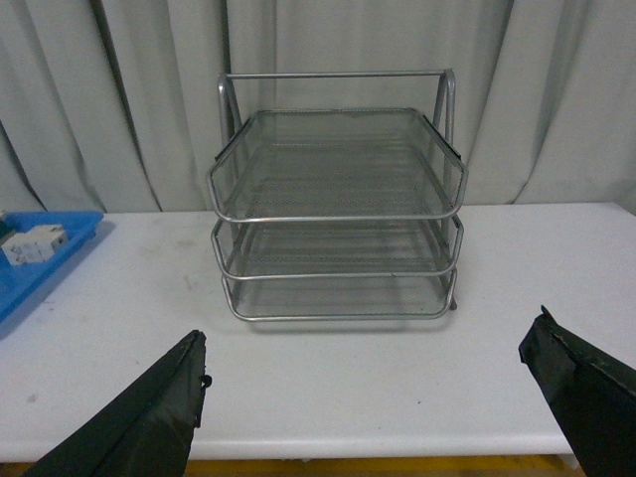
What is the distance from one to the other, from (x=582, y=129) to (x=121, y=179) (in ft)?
2.597

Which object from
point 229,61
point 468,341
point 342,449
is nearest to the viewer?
point 342,449

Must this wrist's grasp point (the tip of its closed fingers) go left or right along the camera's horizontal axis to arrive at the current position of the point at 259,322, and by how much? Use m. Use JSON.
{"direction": "left", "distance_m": 0.075}

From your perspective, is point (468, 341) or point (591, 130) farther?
point (591, 130)

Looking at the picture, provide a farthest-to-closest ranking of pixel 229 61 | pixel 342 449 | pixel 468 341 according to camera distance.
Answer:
pixel 229 61 → pixel 468 341 → pixel 342 449

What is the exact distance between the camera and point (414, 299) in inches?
20.54

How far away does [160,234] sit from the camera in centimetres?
68.9

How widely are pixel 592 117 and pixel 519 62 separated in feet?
0.538

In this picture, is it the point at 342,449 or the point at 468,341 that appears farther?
the point at 468,341

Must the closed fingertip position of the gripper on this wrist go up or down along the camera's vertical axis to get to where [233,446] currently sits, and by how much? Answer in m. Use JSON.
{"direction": "down", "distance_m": 0.164}

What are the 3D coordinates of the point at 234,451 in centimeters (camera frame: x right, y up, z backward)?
(-7.7, -19.1, -36.0)

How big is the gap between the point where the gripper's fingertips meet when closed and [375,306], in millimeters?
421

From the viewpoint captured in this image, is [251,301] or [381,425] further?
[251,301]

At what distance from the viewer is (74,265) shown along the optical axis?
61.5 centimetres

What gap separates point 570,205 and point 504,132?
0.698 ft

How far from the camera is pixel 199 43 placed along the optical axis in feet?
1.864

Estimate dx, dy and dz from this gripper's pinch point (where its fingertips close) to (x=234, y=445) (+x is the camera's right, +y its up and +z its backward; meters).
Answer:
(-0.085, -0.163, -0.260)

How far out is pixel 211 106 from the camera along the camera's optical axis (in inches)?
24.42

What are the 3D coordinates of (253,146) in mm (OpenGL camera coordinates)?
(-98, 148, -603)

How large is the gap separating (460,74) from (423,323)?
1.281 feet

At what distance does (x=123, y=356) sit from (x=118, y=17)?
0.460 meters

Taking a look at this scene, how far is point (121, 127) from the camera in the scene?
0.644m

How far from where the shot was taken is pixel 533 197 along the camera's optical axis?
2.365 ft

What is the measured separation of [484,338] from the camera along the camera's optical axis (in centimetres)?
46.1

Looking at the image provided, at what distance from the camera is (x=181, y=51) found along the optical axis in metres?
0.574

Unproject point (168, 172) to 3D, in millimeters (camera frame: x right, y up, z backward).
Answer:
(-265, 125, -696)

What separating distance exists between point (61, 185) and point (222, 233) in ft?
1.470
